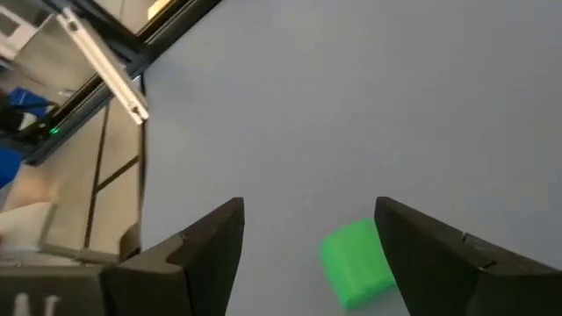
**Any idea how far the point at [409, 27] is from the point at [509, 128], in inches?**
Looks like 3.8 in.

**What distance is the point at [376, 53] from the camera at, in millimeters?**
Approximately 196 mm.

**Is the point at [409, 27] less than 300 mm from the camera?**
yes

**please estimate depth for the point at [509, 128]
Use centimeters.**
About 13.3 cm from the camera.

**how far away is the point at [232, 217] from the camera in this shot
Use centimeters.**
Close to 8.5 cm.

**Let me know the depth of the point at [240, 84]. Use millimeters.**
267 mm from the camera.

